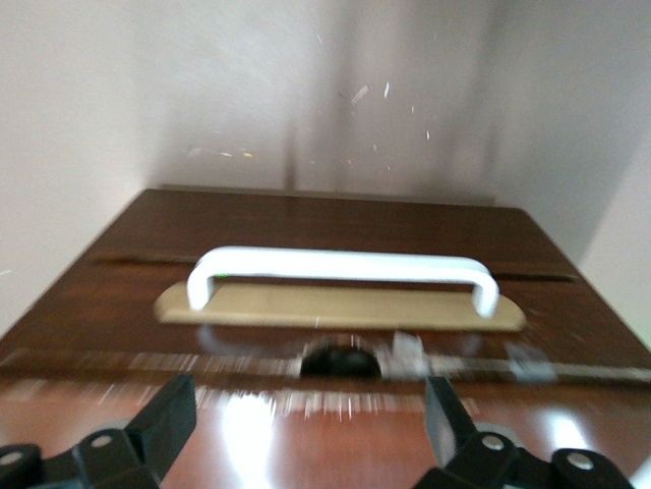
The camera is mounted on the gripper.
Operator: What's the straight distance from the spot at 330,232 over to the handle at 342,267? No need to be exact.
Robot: 98 millimeters
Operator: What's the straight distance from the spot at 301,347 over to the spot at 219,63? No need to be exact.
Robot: 221 millimeters
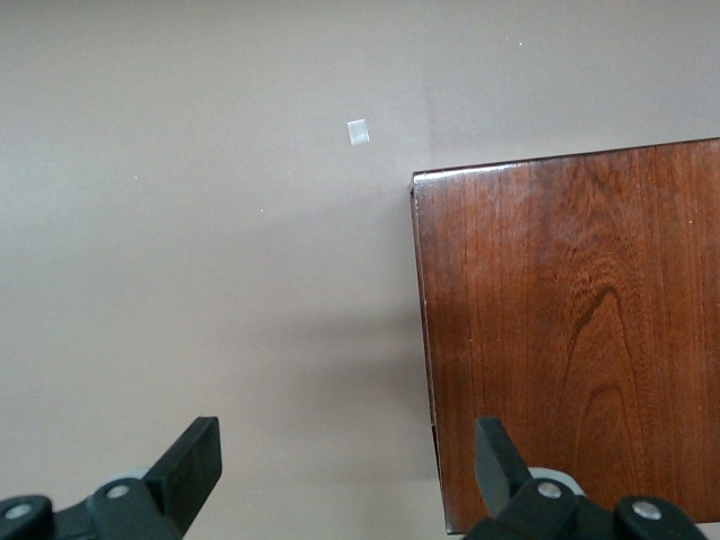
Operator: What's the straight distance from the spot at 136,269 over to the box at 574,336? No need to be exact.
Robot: 569 millimeters
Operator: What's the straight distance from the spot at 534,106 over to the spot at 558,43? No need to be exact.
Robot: 79 millimeters
